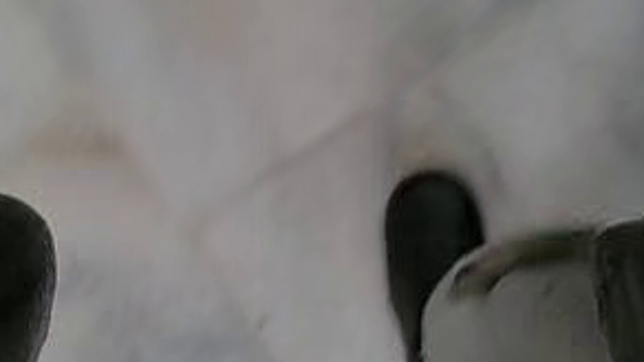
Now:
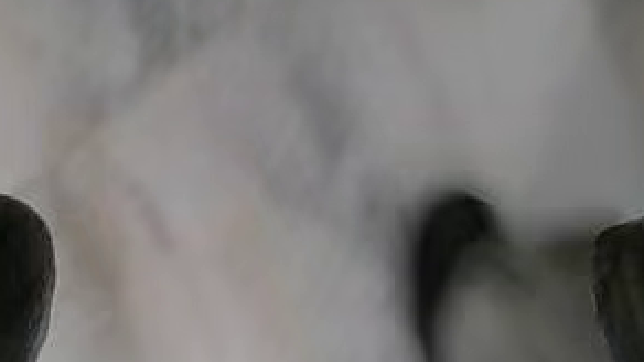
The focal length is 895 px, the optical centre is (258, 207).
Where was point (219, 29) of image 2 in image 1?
out of view
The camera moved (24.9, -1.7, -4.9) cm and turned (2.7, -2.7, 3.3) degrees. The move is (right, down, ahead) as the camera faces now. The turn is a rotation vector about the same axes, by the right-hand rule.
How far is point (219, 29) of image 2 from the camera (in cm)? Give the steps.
Match in image 1: out of view, so can't triangulate
Estimated depth ≈ 59.7 cm
